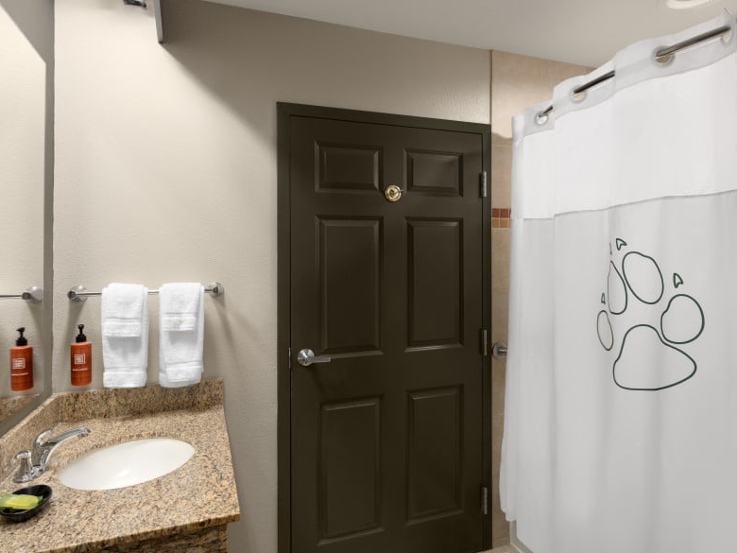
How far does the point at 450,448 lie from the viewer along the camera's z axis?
2203 millimetres

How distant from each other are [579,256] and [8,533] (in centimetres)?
164

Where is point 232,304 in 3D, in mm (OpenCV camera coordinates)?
(-567, 119, 1951)

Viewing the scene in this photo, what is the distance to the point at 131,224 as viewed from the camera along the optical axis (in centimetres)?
184

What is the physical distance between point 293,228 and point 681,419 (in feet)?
5.05

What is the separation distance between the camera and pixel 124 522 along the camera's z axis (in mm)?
1083

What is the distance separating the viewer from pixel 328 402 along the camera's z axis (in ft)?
6.72

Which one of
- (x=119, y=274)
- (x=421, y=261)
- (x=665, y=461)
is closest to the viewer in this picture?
(x=665, y=461)

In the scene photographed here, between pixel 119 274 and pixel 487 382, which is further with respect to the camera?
pixel 487 382

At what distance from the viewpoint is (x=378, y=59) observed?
2.11 metres

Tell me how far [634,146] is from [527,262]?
0.58 metres

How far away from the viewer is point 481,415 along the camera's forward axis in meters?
2.25

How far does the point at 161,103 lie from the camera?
1.87 meters

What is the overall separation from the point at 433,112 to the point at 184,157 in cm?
115

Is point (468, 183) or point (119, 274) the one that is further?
point (468, 183)

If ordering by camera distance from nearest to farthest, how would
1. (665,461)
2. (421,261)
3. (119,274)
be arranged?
1. (665,461)
2. (119,274)
3. (421,261)

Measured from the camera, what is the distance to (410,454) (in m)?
2.14

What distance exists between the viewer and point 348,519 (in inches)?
80.6

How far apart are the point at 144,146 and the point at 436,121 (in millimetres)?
1278

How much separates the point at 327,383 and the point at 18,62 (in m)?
1.55

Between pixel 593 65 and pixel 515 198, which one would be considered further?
pixel 593 65

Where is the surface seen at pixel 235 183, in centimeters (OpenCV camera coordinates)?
(-55, -39, 195)

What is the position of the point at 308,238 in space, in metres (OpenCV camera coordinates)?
(-0.26, -0.17, 2.01)
